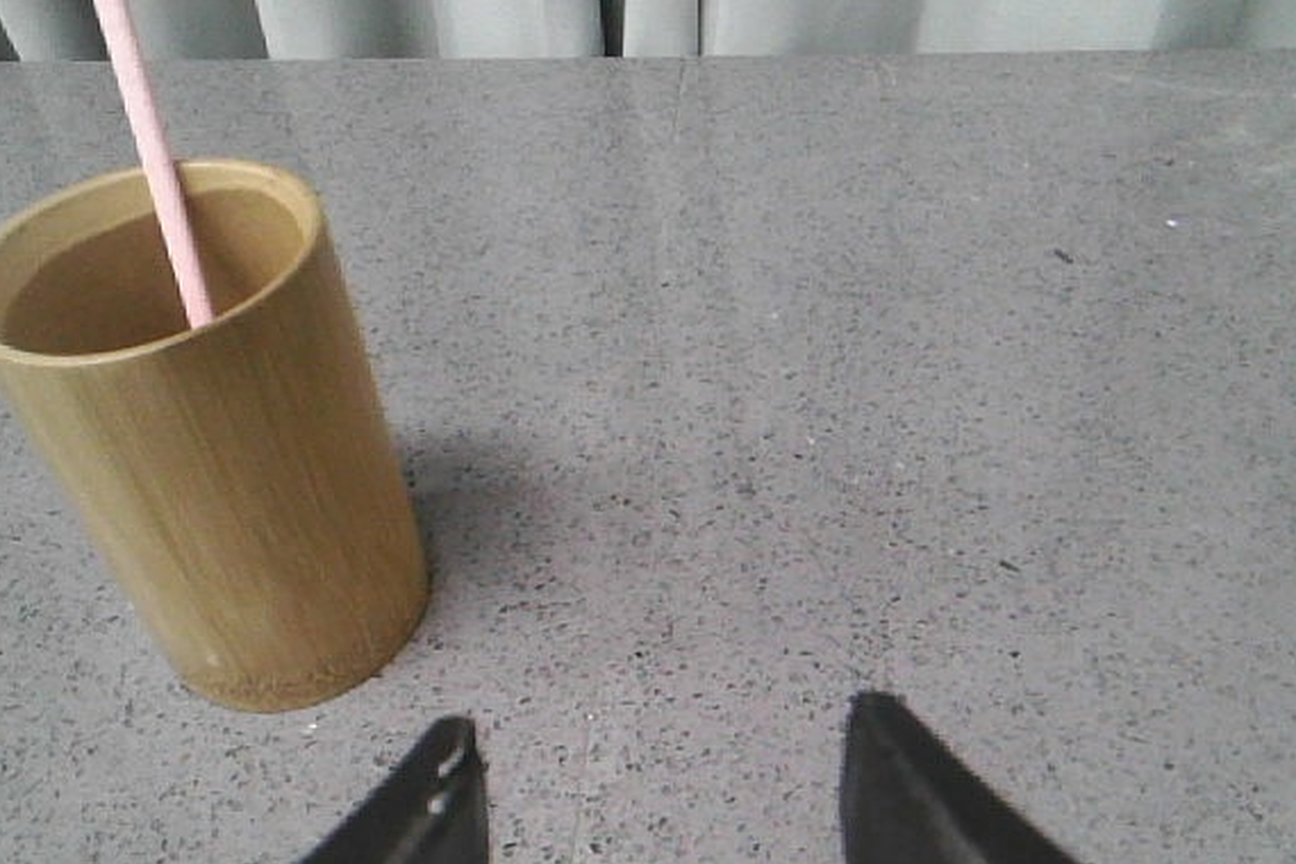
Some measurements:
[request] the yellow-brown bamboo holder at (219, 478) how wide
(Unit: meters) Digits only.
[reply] 0.076
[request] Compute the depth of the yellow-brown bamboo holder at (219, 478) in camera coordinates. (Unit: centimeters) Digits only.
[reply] 25.2
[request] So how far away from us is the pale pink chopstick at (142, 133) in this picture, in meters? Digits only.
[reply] 0.267
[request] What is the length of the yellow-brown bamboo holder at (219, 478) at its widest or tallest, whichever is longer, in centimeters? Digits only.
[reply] 14.7
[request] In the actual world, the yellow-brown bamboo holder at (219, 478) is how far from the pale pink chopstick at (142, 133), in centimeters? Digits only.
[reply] 8.6
